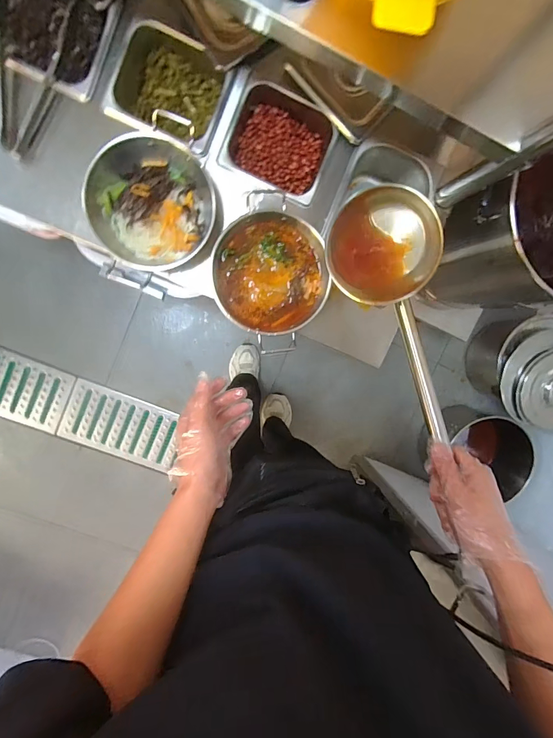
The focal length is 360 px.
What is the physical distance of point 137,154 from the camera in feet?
1.828

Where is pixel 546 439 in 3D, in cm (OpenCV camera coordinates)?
(99.8, 25.9, 134.5)

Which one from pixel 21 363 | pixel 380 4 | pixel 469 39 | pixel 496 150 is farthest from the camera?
pixel 21 363

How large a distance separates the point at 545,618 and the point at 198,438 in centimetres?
39.9

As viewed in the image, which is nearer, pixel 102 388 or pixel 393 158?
pixel 393 158

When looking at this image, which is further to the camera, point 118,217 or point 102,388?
point 102,388

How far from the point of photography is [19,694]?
0.874 ft

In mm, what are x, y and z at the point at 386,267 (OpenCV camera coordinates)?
(156, -144, 515)

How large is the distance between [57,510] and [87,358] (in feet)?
1.962

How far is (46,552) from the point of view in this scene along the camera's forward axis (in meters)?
1.395

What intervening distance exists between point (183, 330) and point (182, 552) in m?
1.084

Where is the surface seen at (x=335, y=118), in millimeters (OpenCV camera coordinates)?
(96, -407, 592)

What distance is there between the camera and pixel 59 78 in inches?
21.99

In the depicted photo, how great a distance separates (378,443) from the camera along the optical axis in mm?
1411

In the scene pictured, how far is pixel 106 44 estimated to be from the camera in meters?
0.561

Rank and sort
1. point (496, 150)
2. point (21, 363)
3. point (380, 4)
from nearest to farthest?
point (380, 4)
point (496, 150)
point (21, 363)

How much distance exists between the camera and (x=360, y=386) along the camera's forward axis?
1.407 m

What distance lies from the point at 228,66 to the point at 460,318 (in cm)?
85.9

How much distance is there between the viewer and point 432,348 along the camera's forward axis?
4.827 feet

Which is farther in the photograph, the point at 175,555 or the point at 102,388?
the point at 102,388

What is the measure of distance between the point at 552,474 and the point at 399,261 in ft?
4.246

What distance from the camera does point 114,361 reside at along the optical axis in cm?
137.9

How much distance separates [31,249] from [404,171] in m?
1.260
